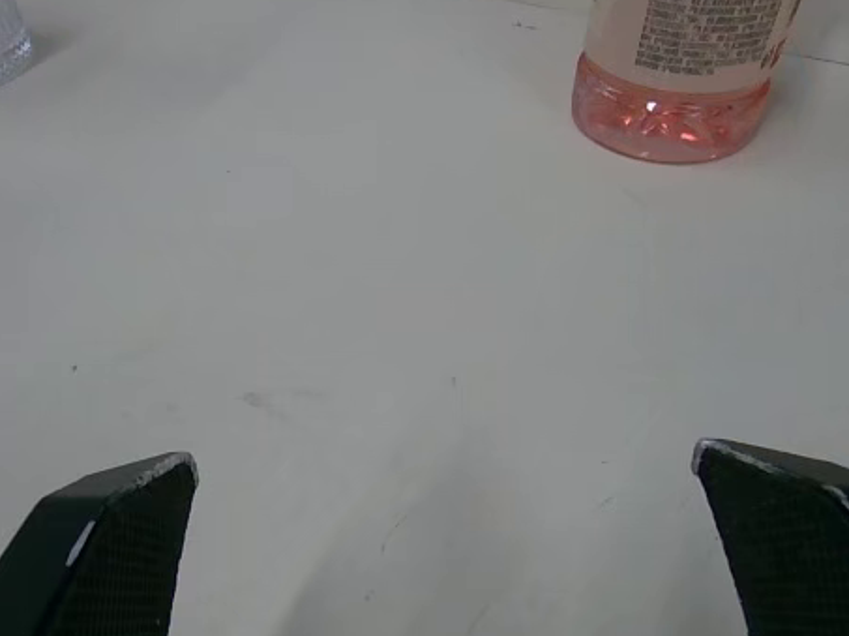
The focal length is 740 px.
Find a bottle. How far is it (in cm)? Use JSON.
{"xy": [683, 45], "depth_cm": 21.3}
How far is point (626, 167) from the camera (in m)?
0.24
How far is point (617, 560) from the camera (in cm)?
14.6
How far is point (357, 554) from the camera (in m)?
0.15
